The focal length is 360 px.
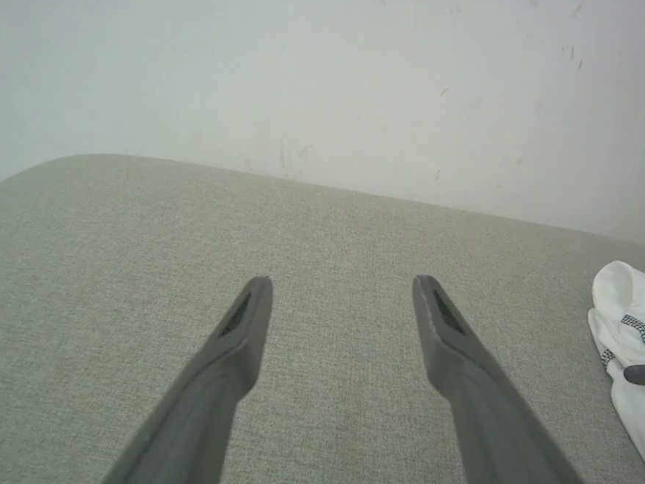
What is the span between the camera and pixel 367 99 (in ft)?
1.795

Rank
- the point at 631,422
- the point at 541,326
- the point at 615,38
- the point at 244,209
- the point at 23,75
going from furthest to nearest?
the point at 23,75, the point at 615,38, the point at 244,209, the point at 541,326, the point at 631,422

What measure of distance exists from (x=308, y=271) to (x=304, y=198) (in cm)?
15.2

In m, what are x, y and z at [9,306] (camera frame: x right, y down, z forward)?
(-0.204, 0.042, 0.246)

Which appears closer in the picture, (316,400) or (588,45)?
(316,400)

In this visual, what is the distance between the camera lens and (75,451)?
0.181 metres

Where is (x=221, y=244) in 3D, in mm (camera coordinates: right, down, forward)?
(-87, 2, 321)

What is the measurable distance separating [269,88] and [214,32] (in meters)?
0.107

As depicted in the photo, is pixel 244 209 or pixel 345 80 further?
pixel 345 80

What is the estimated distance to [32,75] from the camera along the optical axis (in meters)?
0.610

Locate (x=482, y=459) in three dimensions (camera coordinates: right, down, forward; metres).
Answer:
(0.026, 0.036, 0.057)

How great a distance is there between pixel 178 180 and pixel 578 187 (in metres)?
0.619

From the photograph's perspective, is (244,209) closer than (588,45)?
Yes

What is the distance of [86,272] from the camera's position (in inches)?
10.93

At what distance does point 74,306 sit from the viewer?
25.1cm

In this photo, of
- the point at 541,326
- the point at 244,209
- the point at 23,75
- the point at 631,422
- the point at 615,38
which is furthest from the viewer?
the point at 23,75

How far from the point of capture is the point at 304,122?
1.917 feet

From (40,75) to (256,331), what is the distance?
0.749 meters

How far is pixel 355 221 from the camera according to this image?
38.5 centimetres

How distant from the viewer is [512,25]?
0.456 meters

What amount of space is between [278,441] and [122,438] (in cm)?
7.6

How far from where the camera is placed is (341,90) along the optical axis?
546 mm

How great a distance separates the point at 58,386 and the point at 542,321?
1.074ft
